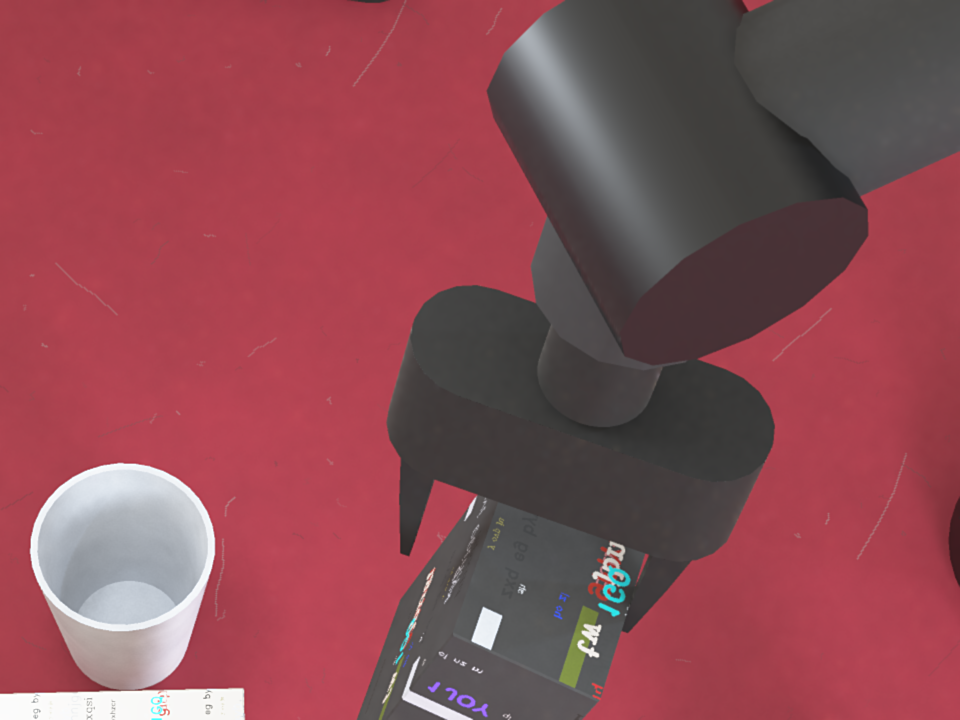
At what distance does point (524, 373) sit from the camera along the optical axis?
3.724 feet

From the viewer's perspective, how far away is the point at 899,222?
1.669 meters

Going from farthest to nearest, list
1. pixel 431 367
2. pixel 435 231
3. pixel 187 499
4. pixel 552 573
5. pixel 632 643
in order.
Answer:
pixel 435 231 > pixel 632 643 > pixel 187 499 > pixel 552 573 > pixel 431 367

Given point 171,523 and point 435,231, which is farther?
point 435,231

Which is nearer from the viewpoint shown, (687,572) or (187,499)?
(187,499)

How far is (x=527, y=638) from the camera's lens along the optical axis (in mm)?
1215

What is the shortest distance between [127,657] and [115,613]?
7.2cm

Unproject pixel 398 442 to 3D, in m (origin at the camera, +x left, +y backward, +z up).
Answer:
(0.030, -1.169, -0.031)

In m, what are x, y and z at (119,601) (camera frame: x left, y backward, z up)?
(0.176, -1.531, -0.118)

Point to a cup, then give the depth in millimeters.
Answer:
(124,570), 1528 millimeters

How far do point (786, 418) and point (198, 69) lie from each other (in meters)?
0.366

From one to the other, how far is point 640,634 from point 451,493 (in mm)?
119

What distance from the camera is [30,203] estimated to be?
1634 mm

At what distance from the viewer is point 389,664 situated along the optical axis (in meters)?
1.326

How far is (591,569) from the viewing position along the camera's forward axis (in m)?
1.241

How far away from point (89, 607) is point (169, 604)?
0.039 meters

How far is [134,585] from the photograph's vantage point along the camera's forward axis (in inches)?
60.45

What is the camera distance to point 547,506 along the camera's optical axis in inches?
45.76
